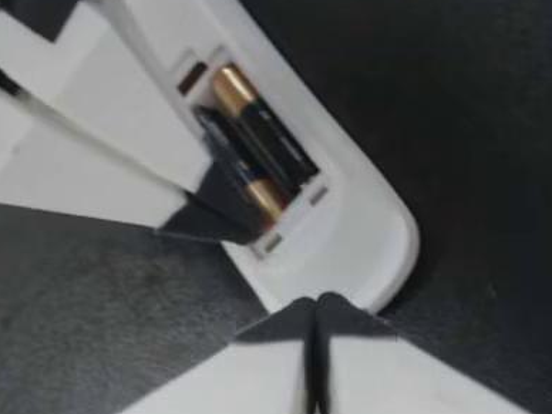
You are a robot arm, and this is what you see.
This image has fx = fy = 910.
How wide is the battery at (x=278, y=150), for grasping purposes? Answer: 1.3 cm
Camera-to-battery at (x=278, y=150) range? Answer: 27.2 cm
